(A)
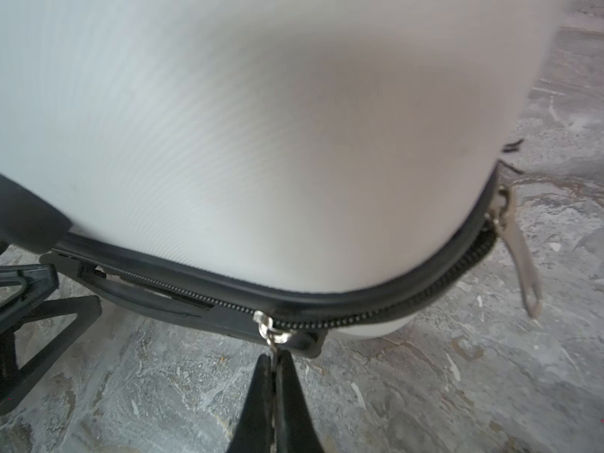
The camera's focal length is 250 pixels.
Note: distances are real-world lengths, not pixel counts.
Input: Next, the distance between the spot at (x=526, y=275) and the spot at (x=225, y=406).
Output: Somewhere around 20.2cm.
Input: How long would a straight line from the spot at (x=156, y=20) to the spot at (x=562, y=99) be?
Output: It comes to 32.3cm.
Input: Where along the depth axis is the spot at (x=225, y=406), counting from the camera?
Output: The spot at (x=225, y=406) sits about 16.4cm away.
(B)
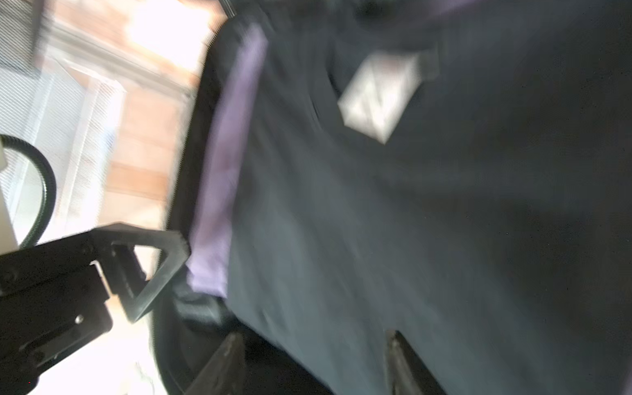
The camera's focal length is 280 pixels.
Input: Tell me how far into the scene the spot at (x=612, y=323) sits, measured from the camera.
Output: 8.9cm from the camera.
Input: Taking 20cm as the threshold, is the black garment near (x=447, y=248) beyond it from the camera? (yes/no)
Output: No
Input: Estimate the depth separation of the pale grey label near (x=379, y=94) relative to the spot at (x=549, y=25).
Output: That's about 3.8cm.
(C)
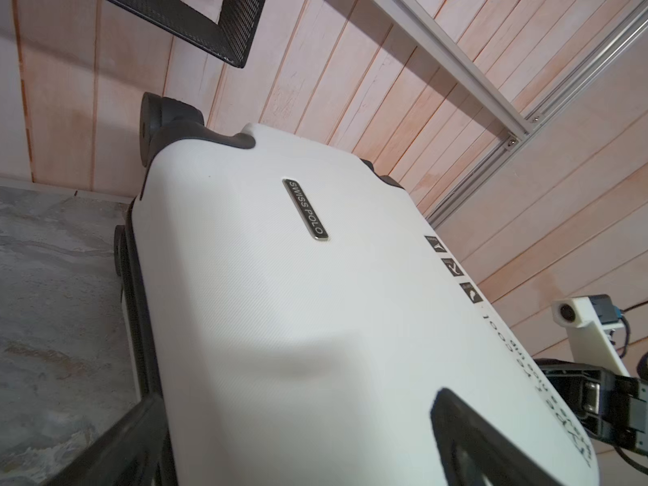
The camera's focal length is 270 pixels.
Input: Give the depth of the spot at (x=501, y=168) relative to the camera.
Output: The spot at (x=501, y=168) sits about 77.7cm away.
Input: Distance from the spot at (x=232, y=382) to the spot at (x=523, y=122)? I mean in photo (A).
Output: Approximately 30.2cm.
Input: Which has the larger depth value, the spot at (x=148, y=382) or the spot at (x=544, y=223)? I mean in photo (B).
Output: It would be the spot at (x=148, y=382).
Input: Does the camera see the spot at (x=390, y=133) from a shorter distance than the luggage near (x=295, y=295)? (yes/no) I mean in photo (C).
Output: No
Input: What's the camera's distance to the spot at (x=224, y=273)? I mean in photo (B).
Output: Its depth is about 24.2cm.
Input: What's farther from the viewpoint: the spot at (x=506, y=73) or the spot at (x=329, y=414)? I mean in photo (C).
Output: the spot at (x=506, y=73)
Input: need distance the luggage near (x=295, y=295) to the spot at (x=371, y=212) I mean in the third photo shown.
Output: They're about 14.0cm apart.
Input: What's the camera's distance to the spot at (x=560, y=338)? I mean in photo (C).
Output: It's 67.2cm away.
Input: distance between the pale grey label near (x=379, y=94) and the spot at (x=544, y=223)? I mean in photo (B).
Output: Roughly 8.6cm.
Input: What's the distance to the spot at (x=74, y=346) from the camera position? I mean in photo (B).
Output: Approximately 17.0cm.
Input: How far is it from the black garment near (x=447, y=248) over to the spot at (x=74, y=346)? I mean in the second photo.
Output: Roughly 22.4cm.
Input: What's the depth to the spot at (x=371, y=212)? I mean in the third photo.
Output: Estimated at 26.8cm.
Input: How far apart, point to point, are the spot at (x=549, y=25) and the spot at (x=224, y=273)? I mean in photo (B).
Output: It's about 25.1cm.
